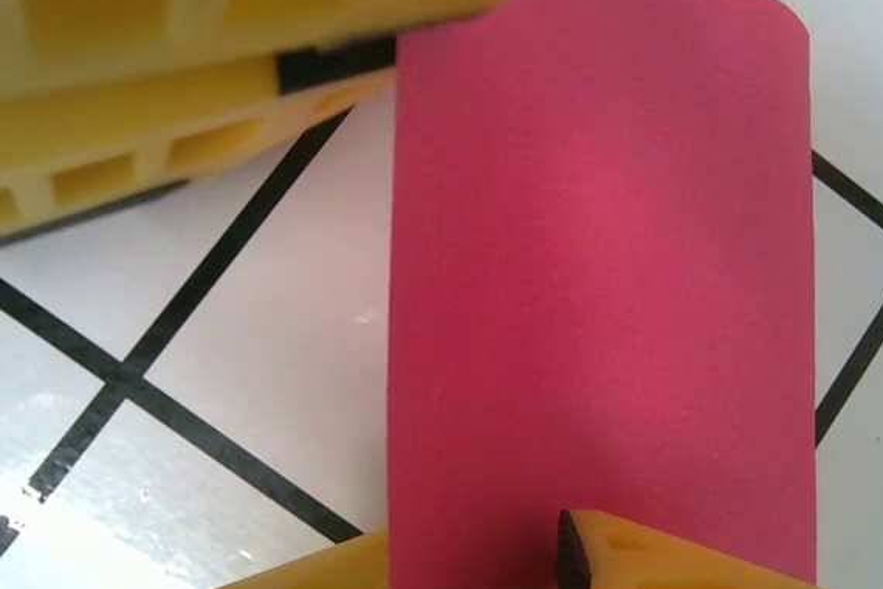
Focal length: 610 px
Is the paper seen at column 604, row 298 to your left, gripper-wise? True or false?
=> false
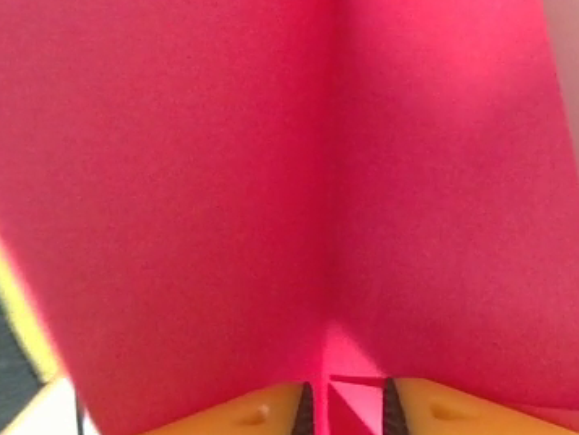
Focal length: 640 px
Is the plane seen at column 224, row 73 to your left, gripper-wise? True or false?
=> true
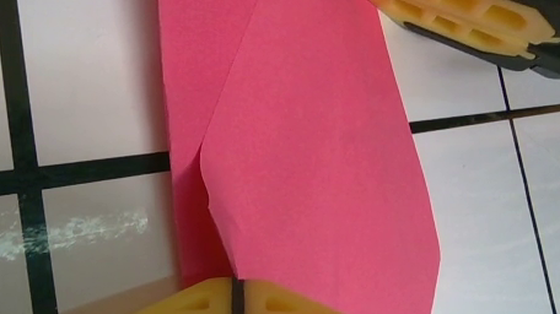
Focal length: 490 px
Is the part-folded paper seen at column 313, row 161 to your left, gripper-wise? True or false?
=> false
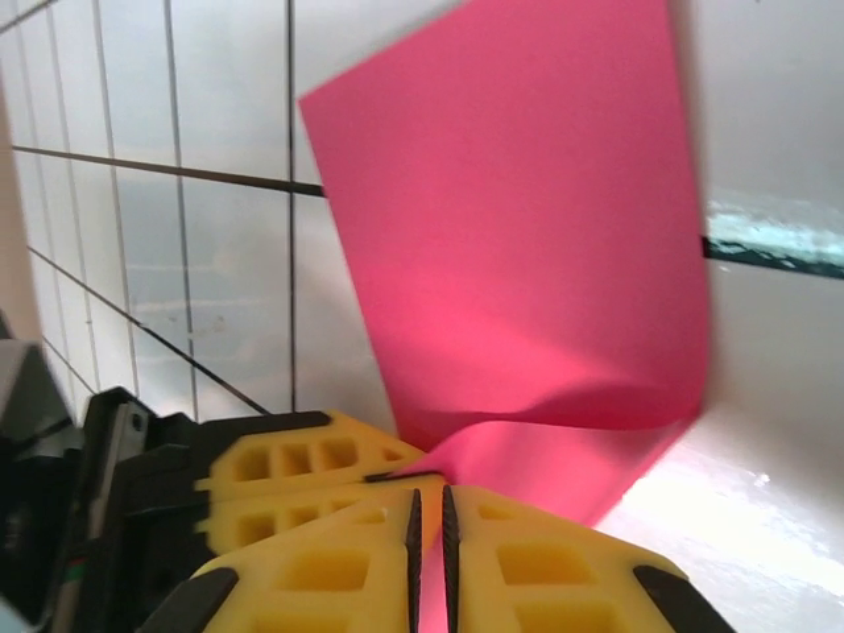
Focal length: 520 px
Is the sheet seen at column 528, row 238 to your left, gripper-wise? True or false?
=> false
